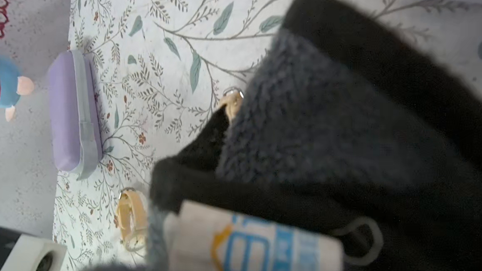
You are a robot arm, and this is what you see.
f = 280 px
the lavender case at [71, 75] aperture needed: 72 millimeters.
